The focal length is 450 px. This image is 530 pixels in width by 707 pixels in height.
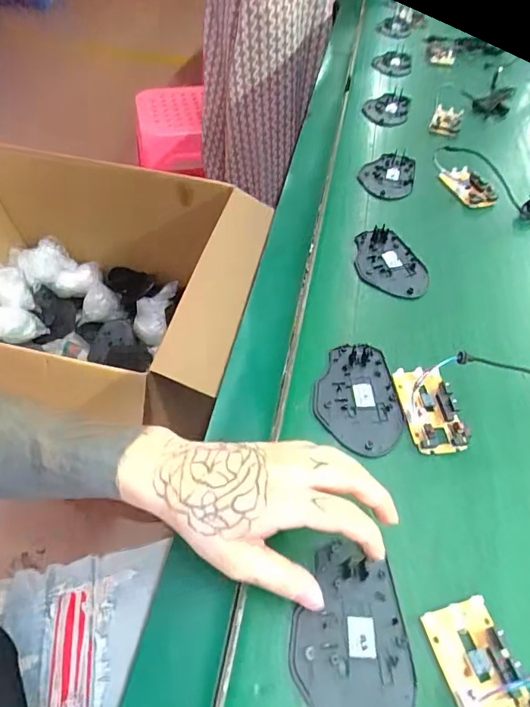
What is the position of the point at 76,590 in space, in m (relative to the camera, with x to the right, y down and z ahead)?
(-0.181, 0.227, 0.429)

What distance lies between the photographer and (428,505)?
0.339 m

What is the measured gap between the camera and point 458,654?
0.915ft

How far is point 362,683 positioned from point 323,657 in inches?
1.02

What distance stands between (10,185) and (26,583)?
2.312ft

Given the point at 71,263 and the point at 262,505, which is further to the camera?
the point at 71,263

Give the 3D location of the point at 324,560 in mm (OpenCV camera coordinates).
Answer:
(42, 145, 312)

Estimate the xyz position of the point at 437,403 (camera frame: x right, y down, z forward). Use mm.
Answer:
(151, 44, 392)

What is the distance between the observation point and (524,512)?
345 millimetres

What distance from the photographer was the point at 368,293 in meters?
0.483

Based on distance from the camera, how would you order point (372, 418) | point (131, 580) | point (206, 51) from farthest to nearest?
point (206, 51)
point (131, 580)
point (372, 418)

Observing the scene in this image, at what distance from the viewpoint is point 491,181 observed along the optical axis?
59.5 cm

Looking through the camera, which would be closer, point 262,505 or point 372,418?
point 262,505

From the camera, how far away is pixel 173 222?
78.5 centimetres

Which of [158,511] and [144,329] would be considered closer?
[158,511]

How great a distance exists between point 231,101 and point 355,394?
1.006 meters

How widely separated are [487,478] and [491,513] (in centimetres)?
2.7

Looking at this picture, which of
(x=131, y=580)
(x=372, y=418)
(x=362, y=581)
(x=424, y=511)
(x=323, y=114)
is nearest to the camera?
(x=362, y=581)

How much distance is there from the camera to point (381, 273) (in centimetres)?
49.7

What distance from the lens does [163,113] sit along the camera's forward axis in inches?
51.93

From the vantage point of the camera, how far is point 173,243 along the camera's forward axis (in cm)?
85.6

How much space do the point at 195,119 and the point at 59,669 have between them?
135.8 cm

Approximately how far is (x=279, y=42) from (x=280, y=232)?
0.829m
